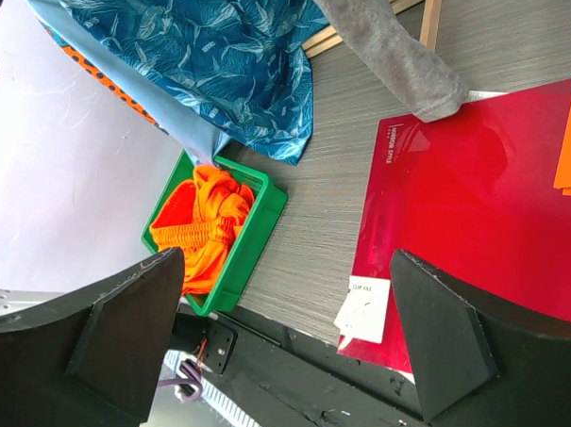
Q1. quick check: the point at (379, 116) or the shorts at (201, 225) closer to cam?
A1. The point at (379, 116) sits closer.

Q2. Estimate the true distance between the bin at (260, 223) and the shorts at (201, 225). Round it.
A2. Around 11 centimeters.

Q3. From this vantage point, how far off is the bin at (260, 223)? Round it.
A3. Around 60 centimeters.

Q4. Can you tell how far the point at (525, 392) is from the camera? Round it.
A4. Its depth is about 6 centimeters.

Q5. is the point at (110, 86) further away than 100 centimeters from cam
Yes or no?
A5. No

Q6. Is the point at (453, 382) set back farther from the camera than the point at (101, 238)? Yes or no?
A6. No

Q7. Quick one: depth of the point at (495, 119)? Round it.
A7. 41 centimeters or so.

